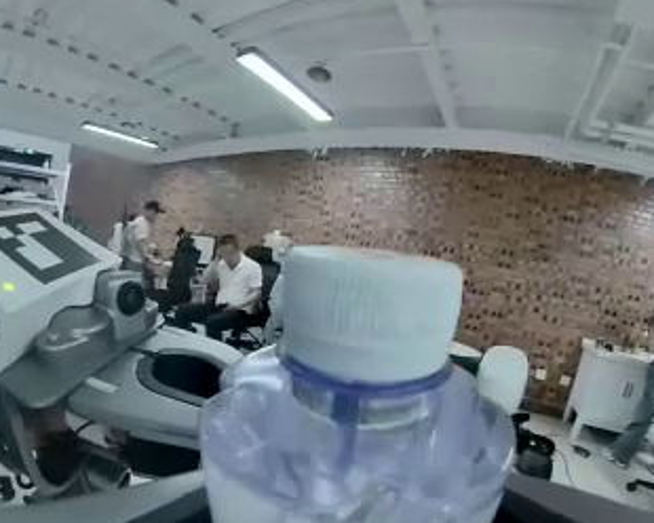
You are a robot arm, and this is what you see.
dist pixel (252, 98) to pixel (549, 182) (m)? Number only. 3.411
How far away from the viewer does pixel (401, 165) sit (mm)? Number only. 3444
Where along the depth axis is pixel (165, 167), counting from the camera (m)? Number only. 5.610
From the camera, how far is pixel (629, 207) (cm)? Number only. 226.9
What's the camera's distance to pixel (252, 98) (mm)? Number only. 3781
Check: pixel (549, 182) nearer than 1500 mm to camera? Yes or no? No
